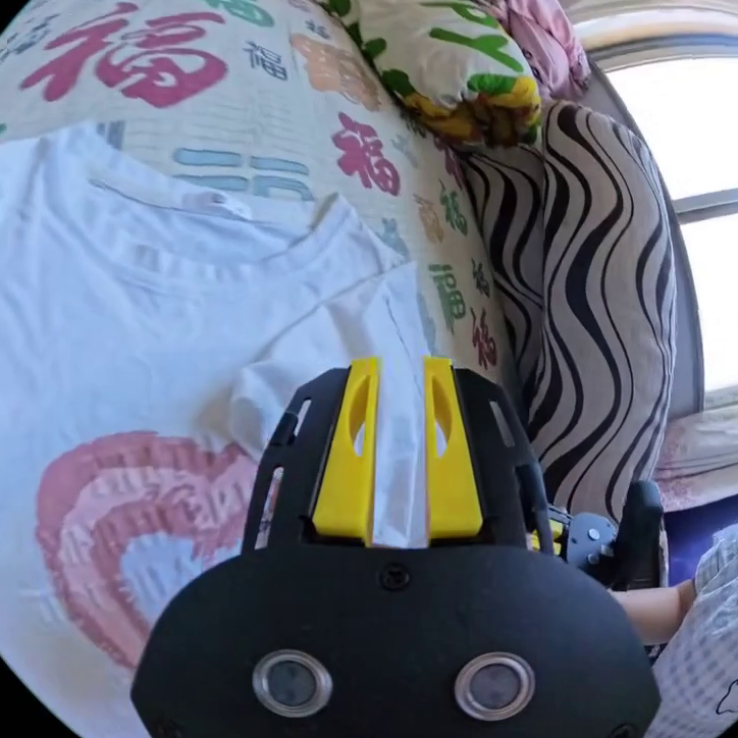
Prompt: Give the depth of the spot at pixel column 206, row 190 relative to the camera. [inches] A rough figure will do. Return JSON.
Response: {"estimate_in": 6}

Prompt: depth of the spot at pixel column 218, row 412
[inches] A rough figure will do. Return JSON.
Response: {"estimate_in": 6}

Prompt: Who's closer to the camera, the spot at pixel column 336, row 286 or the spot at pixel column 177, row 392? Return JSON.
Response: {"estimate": "spot at pixel column 177, row 392"}

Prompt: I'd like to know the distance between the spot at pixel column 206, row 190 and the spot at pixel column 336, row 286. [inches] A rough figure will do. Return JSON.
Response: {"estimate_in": 5}

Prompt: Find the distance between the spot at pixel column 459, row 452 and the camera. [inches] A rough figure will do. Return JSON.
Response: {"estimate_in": 3}

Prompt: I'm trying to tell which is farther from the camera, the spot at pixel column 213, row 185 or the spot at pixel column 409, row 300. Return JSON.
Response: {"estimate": "spot at pixel column 409, row 300"}

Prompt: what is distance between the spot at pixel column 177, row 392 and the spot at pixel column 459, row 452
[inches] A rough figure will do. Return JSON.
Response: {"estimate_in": 6}

